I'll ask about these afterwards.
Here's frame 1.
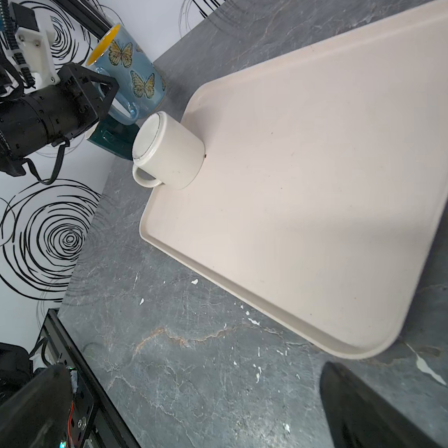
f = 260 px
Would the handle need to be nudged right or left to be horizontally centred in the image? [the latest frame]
right

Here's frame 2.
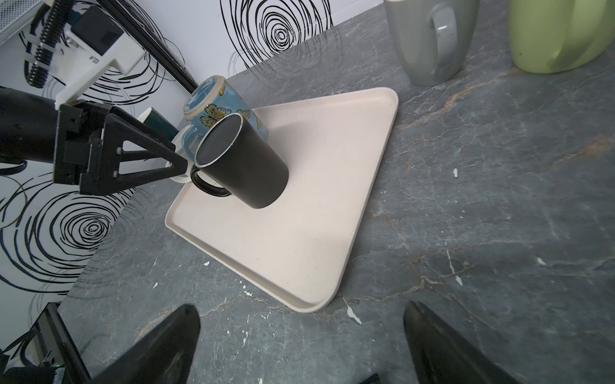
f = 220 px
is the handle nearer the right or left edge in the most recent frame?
left

